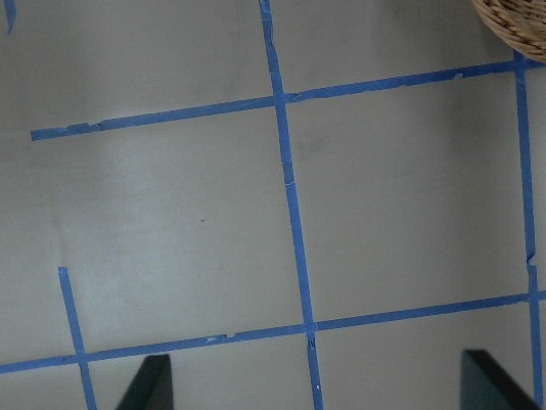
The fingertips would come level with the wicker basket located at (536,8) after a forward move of 302mm.
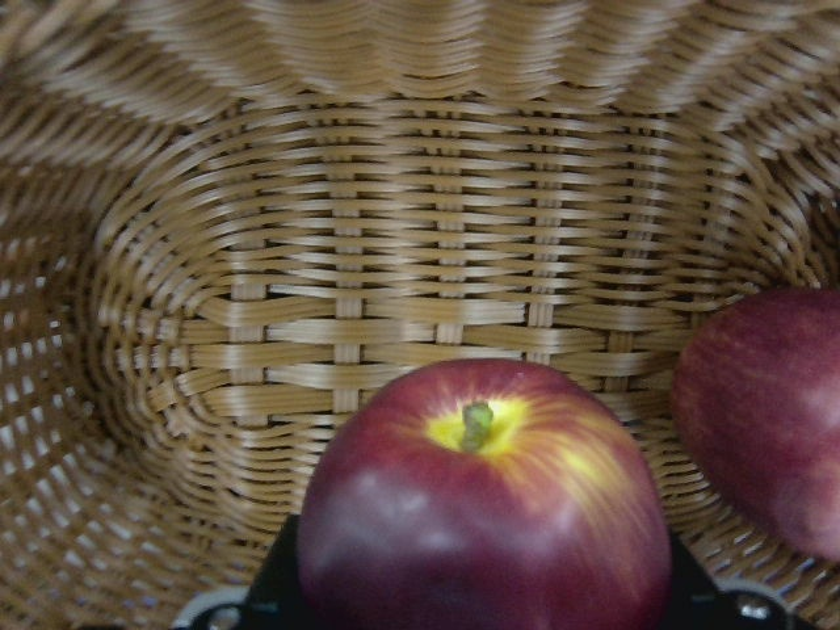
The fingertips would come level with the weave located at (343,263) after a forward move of 50mm.
